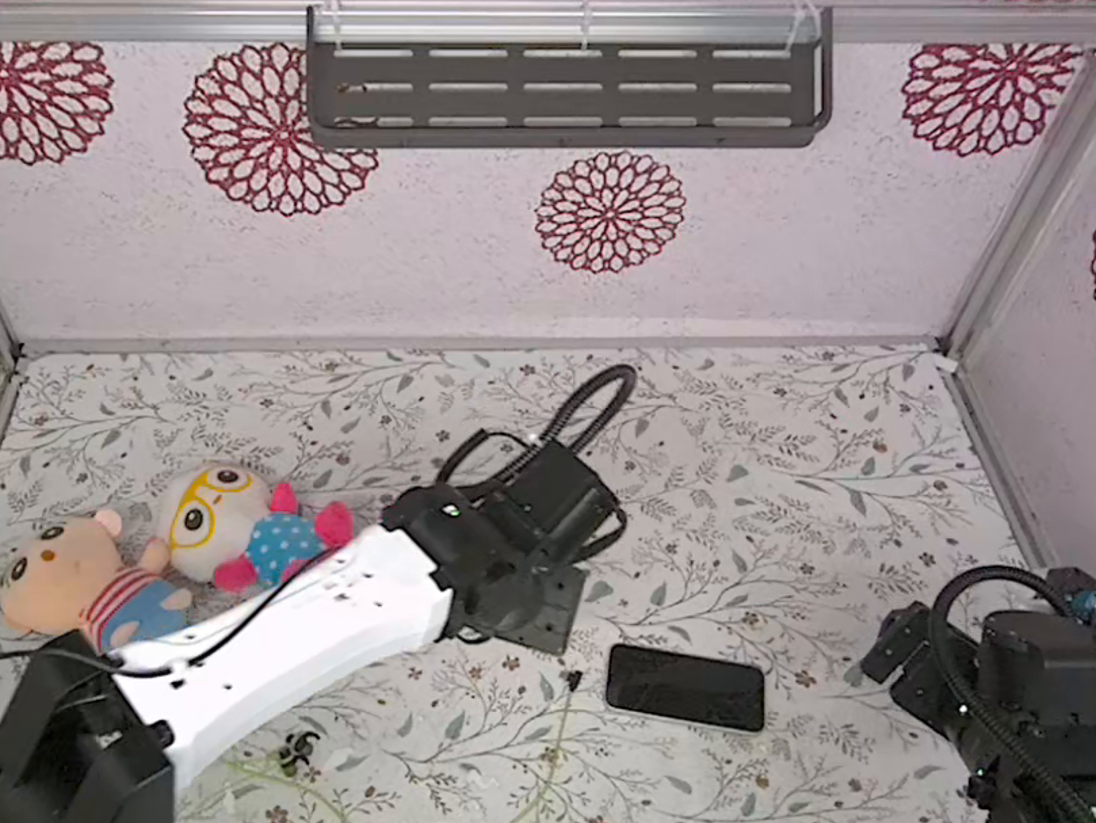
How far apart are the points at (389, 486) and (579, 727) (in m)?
0.333
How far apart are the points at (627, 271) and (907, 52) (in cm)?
36.3
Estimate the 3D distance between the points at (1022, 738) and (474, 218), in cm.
77.1
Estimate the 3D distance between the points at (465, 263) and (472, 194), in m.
0.098
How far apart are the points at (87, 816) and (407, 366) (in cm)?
83.3
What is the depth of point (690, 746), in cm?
91.7
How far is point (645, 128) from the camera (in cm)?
95.0
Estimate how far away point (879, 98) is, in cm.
103.8
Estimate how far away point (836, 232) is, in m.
1.166
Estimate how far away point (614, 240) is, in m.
1.177
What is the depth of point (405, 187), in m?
1.117
